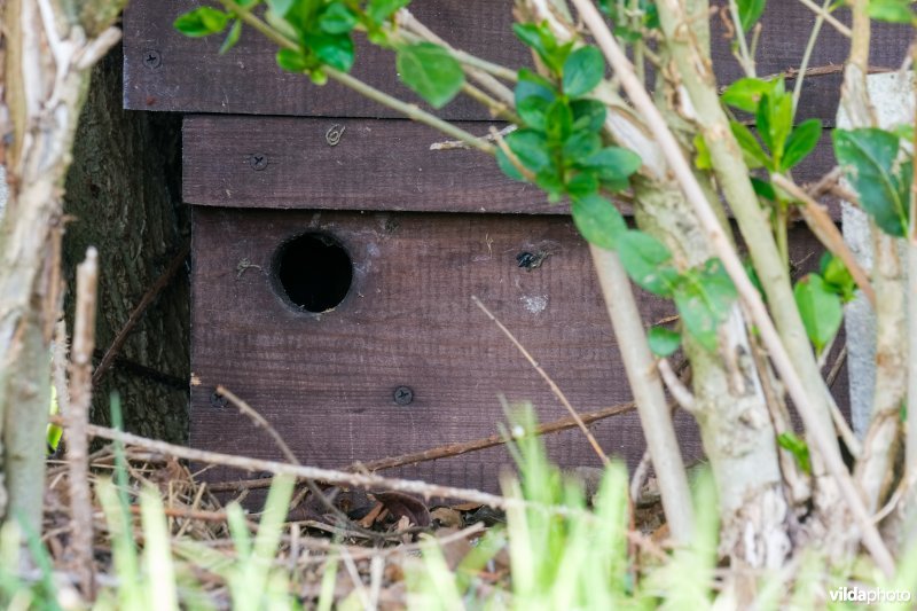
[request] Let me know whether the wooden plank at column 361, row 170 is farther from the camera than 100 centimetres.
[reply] no
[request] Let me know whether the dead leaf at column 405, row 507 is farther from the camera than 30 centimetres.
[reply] yes
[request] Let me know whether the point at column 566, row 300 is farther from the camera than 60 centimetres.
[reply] yes
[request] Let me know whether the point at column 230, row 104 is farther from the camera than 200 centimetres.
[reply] no
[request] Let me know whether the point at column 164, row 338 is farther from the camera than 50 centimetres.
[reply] yes
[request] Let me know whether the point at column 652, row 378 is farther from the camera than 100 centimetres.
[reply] no
